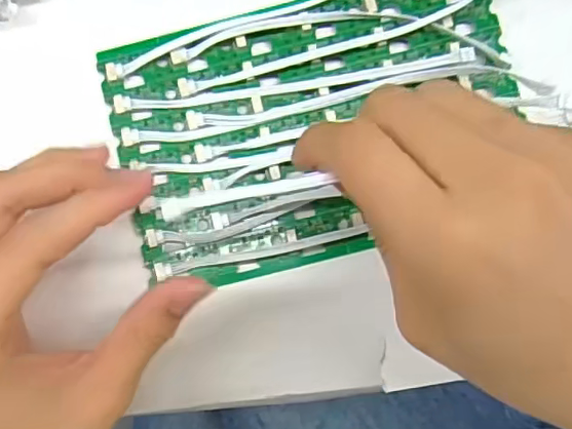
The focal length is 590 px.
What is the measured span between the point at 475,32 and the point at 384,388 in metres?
0.17

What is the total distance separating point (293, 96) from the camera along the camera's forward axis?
0.935 feet

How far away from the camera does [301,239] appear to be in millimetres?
272

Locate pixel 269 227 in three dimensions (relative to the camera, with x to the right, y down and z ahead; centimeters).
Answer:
(-0.8, 0.6, 27.4)

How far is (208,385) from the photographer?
11.29 inches

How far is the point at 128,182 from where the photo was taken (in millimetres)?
203

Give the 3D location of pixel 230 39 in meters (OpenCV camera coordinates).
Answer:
(-0.027, -0.080, 0.284)

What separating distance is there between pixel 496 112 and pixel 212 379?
6.98 inches

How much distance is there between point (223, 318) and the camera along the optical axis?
10.98 inches

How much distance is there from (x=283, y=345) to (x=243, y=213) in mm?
69

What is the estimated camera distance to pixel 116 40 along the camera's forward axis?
28.3cm

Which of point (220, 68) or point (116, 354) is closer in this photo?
point (116, 354)

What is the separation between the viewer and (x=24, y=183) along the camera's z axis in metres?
0.20

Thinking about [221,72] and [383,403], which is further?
[383,403]

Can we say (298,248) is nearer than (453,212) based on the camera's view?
No

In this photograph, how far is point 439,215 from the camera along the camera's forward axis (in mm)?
169

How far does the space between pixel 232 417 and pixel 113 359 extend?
0.629 feet

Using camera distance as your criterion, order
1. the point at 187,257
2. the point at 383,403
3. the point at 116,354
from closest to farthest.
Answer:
the point at 116,354, the point at 187,257, the point at 383,403

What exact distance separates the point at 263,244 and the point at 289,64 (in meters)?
0.09

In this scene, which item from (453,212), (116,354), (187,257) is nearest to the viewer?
(453,212)

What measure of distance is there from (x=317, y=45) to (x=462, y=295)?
0.16 metres

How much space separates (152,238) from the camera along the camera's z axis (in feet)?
0.87

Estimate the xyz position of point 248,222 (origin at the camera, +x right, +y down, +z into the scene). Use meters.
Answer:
(-0.018, 0.004, 0.272)
